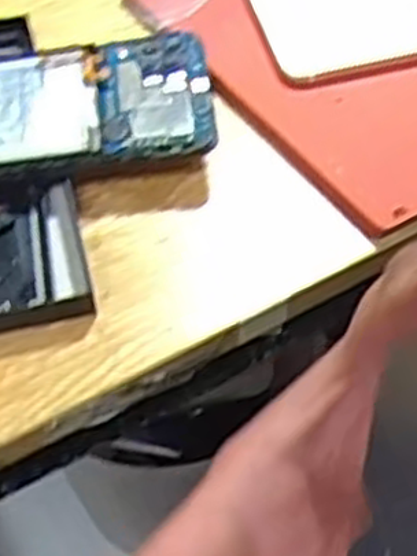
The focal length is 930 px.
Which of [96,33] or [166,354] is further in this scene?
[96,33]

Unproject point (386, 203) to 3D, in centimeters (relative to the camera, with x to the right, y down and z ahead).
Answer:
(7.4, -3.0, 40.2)

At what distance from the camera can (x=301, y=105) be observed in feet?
1.45

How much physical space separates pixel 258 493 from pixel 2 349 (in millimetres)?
195

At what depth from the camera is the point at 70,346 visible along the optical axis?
0.37 meters

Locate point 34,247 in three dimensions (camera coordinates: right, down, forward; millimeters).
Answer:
(-74, -12, 397)

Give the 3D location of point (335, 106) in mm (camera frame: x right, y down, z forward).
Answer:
(57, -76, 441)

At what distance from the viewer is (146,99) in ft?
1.38

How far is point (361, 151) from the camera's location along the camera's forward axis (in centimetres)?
42.1

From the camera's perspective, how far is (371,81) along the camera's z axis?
44.7 centimetres

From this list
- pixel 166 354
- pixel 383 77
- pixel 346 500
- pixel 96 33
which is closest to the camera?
pixel 346 500

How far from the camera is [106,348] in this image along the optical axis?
369 mm

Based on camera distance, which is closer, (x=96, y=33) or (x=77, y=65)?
(x=77, y=65)

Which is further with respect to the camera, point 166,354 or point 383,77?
point 383,77

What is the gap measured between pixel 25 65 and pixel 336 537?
0.30 metres

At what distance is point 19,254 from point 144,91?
0.09 meters

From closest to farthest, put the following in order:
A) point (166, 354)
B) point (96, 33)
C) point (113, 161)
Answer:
point (166, 354) → point (113, 161) → point (96, 33)

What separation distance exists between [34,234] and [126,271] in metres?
0.04

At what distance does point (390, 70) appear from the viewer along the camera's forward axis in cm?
44.9

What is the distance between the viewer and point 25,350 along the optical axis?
1.199ft

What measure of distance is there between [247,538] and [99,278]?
0.21 m

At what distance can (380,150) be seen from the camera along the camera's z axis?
0.42 m
